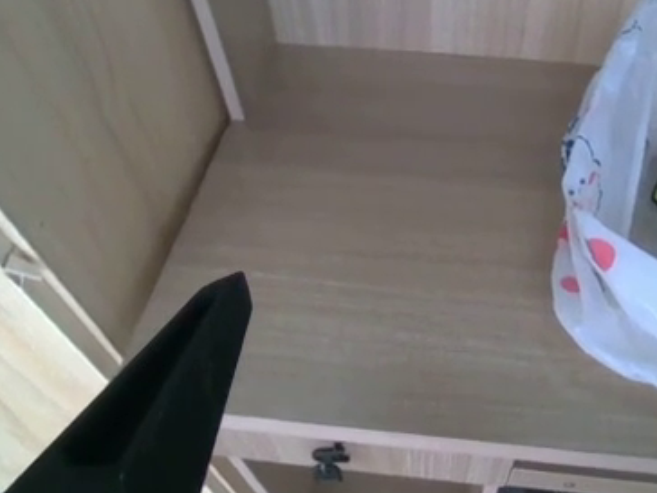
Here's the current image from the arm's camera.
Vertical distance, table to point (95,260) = 0.049 meters.
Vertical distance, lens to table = 0.406 meters.
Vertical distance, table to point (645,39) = 0.124 meters.
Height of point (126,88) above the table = 0.117 meters.
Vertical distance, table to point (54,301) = 0.053 meters.
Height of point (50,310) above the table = 0.052 meters.
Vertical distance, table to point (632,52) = 0.122 meters.
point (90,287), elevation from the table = 0.038 meters.
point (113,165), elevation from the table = 0.086 meters.
